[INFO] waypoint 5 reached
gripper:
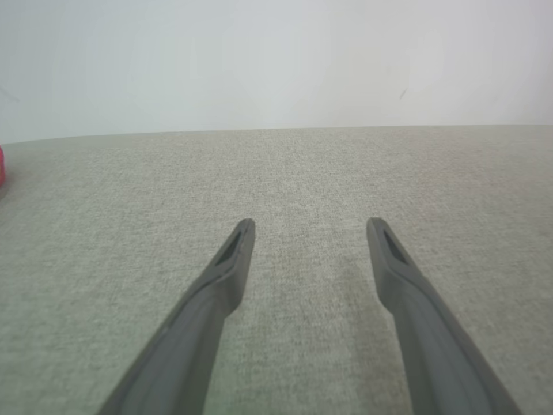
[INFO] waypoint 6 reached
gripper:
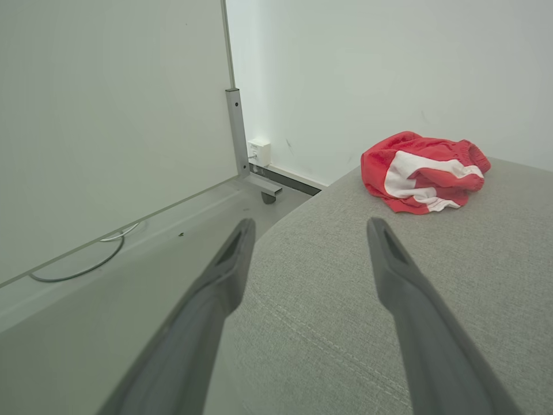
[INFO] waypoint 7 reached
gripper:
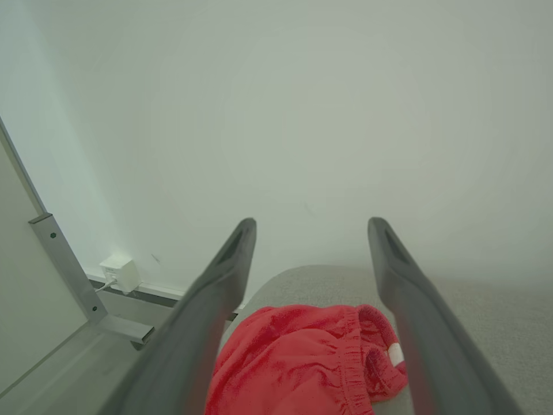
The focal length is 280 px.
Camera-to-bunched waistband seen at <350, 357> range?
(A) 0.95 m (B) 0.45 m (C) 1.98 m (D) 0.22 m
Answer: D
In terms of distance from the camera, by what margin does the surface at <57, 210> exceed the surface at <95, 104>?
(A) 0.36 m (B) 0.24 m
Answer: B
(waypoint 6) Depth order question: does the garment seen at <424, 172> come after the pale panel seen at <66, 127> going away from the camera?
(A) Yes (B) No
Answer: B
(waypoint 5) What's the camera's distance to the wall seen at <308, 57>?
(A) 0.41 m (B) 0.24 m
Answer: A
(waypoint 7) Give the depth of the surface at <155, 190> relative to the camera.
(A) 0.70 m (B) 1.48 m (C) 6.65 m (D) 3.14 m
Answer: A
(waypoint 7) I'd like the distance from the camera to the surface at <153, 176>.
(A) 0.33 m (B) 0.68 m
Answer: B
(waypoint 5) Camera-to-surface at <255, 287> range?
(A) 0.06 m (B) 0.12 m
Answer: B
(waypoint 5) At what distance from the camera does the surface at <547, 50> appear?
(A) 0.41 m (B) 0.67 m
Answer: A
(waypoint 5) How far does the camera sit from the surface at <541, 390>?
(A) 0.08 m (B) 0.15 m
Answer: A
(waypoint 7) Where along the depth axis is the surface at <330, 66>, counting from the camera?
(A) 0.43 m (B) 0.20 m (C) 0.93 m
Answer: A
